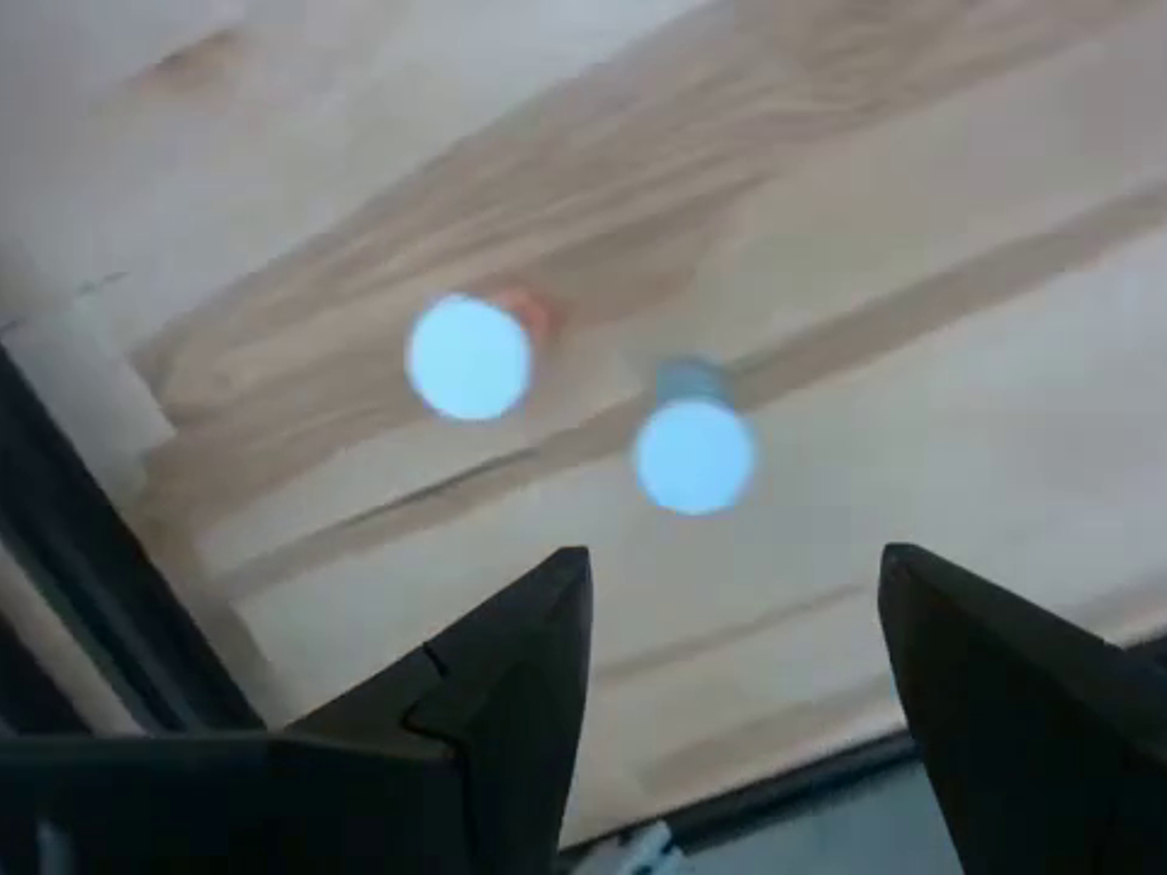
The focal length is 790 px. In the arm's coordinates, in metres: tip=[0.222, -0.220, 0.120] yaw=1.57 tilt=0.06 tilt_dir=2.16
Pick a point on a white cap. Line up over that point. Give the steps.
White cap: pixel (470, 343)
Going straight down, the gripper lands at: (693, 422)
Error right in the image ≈ -0.048 m
Error up in the image ≈ 0.021 m
Image right, in the arm's axes = (cos(yaw), sin(yaw)) = (cos(1.57), sin(1.57)) = (0.001, 1.000)
Image up, in the arm's axes = (-sin(yaw), cos(yaw)) = (-1.000, 0.001)
Move = error right × image right + error up × image up = -0.048 × (0.001, 1.000) + 0.021 × (-1.000, 0.001) = (-0.021, -0.048) m
Target = tip + move = (0.222, -0.220) + (-0.021, -0.048) = (0.201, -0.268) m
Length of the move = √((-0.021)² + (-0.048)²) = 0.052 m
Already lined up (within 0.02 m)? 0.052 ≥ 0.02, so no
